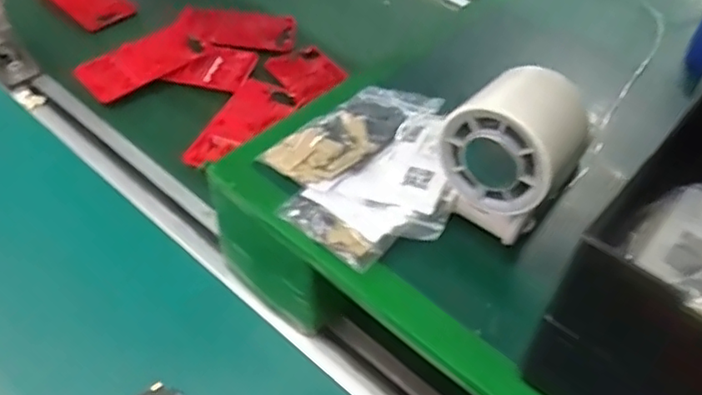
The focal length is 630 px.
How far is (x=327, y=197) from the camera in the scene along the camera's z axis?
37.4 centimetres

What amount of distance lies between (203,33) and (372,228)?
388 millimetres

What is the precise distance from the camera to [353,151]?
393 mm

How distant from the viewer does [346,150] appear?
39.5 cm

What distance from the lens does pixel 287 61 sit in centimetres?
63.7

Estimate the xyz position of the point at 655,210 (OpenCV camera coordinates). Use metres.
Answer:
(0.140, 0.006, 0.291)

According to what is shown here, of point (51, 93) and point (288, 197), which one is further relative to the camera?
point (51, 93)

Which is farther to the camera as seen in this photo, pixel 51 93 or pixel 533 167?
pixel 51 93

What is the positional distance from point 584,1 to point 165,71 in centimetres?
39.2

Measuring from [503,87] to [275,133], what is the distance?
15.8 centimetres

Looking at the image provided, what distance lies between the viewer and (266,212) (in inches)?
14.86

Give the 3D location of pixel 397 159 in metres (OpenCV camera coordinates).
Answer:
(0.028, -0.023, 0.385)

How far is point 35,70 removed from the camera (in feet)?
1.974

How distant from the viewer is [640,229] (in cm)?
28.8

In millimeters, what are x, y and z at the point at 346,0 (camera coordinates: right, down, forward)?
(-7, -303, 974)

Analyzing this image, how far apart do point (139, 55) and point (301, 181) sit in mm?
307

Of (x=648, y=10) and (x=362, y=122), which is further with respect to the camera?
(x=648, y=10)

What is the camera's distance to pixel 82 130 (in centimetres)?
58.5

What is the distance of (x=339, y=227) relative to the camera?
1.178 ft

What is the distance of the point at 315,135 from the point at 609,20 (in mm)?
322

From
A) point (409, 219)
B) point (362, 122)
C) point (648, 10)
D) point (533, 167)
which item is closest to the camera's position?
point (533, 167)

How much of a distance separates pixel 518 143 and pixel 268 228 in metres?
0.155

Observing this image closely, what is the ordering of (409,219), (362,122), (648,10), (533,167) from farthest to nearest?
1. (648,10)
2. (362,122)
3. (409,219)
4. (533,167)
